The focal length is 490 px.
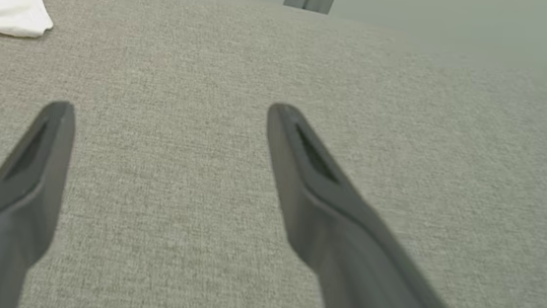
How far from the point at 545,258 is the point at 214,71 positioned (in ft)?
0.662

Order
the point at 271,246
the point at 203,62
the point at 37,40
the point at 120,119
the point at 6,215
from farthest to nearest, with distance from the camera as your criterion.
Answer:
the point at 203,62 → the point at 37,40 → the point at 120,119 → the point at 271,246 → the point at 6,215

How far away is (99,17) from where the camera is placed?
1.042 feet

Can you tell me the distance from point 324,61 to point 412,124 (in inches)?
3.05

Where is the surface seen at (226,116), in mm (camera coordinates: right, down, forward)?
(-26, -21, 278)

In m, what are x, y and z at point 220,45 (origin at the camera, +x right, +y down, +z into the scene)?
(-0.036, -0.077, 0.337)

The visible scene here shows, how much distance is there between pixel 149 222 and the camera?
0.211 meters

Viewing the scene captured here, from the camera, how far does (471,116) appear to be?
0.368 m

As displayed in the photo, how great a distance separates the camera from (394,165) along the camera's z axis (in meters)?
0.297

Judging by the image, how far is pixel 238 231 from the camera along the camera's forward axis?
8.83 inches

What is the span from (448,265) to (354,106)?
11.5 cm

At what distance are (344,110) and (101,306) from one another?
200 millimetres

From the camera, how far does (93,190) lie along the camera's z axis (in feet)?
0.692

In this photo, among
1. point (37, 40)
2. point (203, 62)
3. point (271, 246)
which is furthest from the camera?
point (203, 62)

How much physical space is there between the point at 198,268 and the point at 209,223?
0.023 m

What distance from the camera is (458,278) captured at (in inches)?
9.90

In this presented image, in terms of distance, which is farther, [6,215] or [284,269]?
[284,269]

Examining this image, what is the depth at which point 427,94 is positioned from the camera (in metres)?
0.377

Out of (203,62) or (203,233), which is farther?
(203,62)

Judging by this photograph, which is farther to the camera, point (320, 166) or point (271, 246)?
point (271, 246)

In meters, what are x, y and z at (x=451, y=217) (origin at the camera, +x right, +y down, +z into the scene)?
(0.090, 0.031, 0.280)

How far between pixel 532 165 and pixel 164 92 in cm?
23.6

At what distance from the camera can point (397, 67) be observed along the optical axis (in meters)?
0.400
